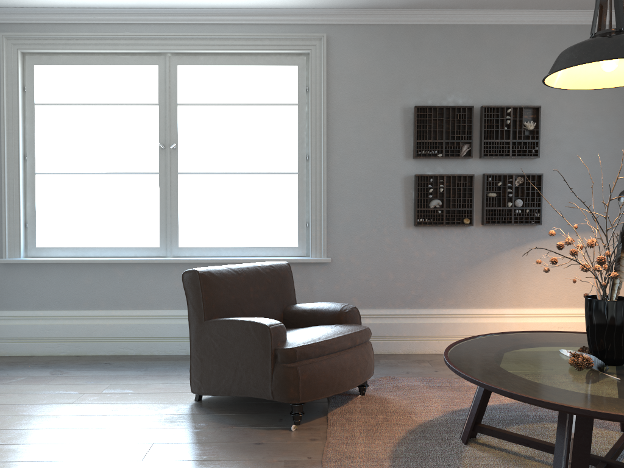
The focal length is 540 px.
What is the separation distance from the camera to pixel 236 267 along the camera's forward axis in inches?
132

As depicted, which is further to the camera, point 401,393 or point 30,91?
point 30,91

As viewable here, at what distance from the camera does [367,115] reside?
4.35 metres

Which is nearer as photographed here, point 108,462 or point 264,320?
point 108,462

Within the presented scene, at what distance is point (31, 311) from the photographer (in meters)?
4.34

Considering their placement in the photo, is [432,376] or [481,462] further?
[432,376]

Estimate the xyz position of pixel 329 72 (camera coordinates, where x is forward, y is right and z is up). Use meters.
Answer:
(4.34, 0.14, 1.27)

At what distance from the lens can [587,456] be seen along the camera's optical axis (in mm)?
1798

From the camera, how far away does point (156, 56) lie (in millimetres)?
4354

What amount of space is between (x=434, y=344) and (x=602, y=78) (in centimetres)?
254

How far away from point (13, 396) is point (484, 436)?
2.76 meters

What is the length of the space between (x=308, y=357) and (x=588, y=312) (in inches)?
52.0

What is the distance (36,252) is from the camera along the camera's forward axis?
4.37 m

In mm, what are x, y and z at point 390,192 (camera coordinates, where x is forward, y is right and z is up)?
(4365, 637, 309)

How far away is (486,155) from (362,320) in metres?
1.67

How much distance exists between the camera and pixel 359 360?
3.03 m

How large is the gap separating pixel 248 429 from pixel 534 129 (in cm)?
322

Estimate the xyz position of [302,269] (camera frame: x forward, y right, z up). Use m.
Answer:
(4.37, -0.08, -0.32)

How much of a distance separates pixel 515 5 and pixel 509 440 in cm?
327

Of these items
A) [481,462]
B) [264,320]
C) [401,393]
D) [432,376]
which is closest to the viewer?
[481,462]

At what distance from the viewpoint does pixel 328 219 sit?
14.3 ft

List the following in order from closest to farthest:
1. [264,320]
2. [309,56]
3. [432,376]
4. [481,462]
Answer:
[481,462] → [264,320] → [432,376] → [309,56]

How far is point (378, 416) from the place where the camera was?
9.58ft
